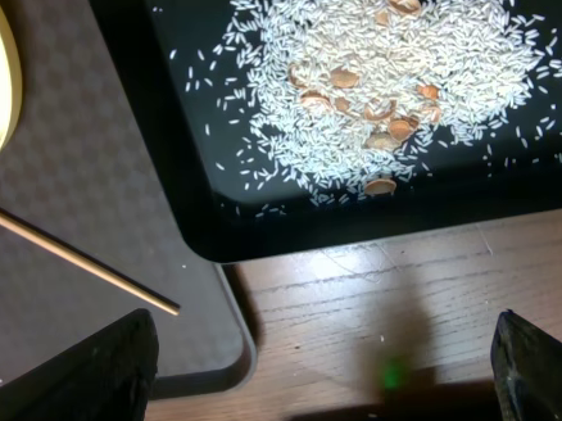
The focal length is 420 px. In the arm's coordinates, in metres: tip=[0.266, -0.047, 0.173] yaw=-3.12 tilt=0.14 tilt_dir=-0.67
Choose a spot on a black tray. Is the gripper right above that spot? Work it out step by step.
Black tray: pixel (159, 4)
Where the gripper would land: (351, 154)
Gap right in the picture ~ -0.118 m
Gap up in the picture ~ 0.089 m
Picture right, in the arm's axes = (cos(yaw), sin(yaw)) = (cos(-3.12), sin(-3.12)) = (-1.000, -0.022)
Picture up, in the arm's axes = (-sin(yaw), cos(yaw)) = (0.022, -1.000)
Move = gap right * picture right + gap up * picture up = -0.118 * (-1.000, -0.022) + 0.089 * (0.022, -1.000) = (0.120, -0.086) m
Goal = tip + move = (0.266, -0.047) + (0.120, -0.086) = (0.386, -0.133) m
Distance to move = sqrt(0.120**2 + (-0.086)**2) = 0.148 m
Lined up (within 0.02 m)? 0.148 >= 0.02, so no
